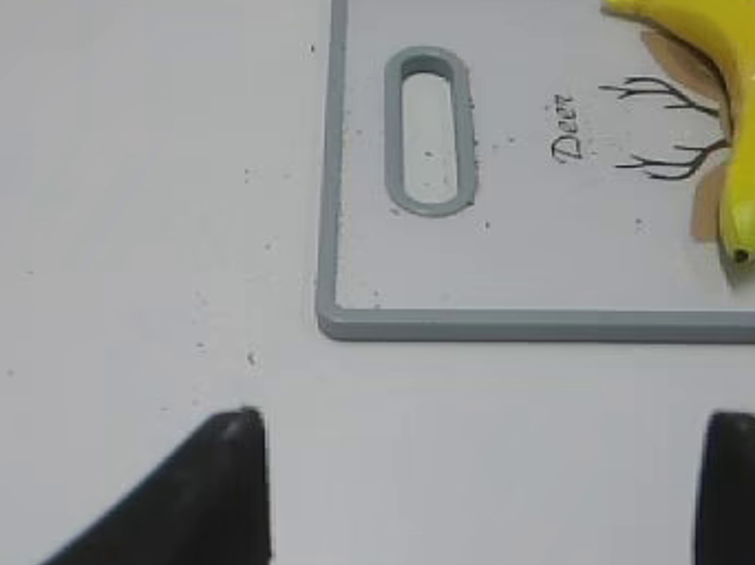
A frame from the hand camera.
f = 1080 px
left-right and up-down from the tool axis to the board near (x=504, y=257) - 13 mm right / 103 mm down
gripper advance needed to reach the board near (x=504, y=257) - 309 mm
